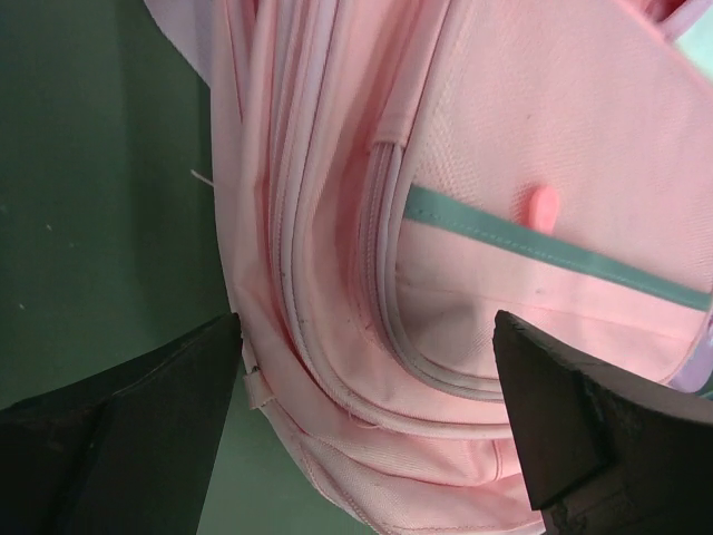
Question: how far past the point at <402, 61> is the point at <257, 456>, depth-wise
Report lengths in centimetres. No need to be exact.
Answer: 7 cm

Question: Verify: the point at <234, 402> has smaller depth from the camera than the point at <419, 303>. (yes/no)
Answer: no

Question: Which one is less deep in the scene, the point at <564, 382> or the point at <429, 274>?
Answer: the point at <564, 382>

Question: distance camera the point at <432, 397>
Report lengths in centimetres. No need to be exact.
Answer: 16 cm

